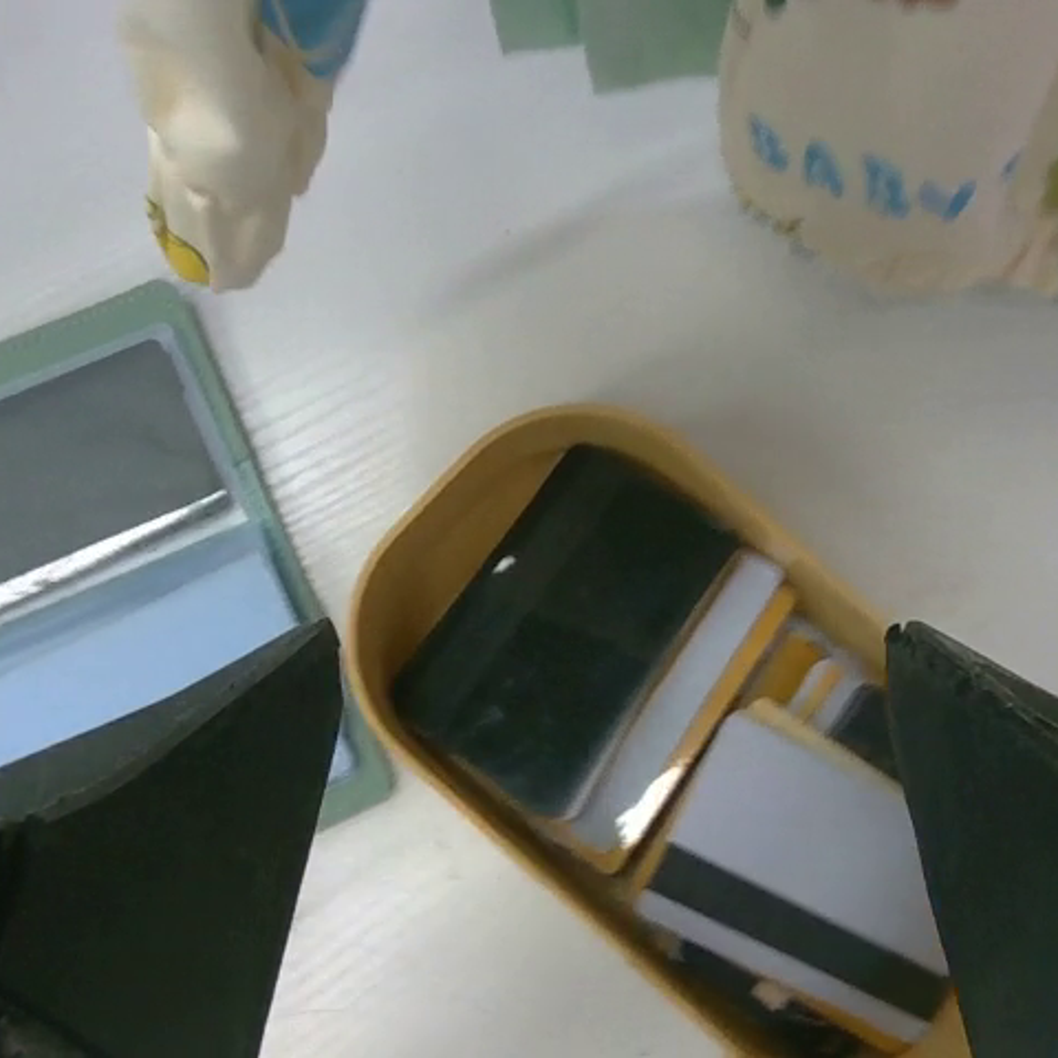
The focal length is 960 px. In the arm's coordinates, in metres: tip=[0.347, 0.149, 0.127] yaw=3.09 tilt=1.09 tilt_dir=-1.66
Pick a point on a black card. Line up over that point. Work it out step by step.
Black card: pixel (530, 673)
Where the gripper would land: (583, 670)
Gap right in the image ≈ -0.013 m
Gap up in the image ≈ -0.001 m
Image right, in the arm's axes = (cos(yaw), sin(yaw)) = (cos(3.09), sin(3.09)) = (-0.999, 0.052)
Image up, in the arm's axes = (-sin(yaw), cos(yaw)) = (-0.052, -0.999)
Move = gap right * image right + gap up * image up = -0.013 * (-0.999, 0.052) + (-0.001) * (-0.052, -0.999) = (0.013, 0.000) m
New position = tip + move = (0.347, 0.149) + (0.013, 0.000) = (0.360, 0.149) m
Length of the move = sqrt(0.013^2 + 0.000^2) = 0.013 m
Lined up already (within 0.02 m)? 0.013 < 0.02, so yes
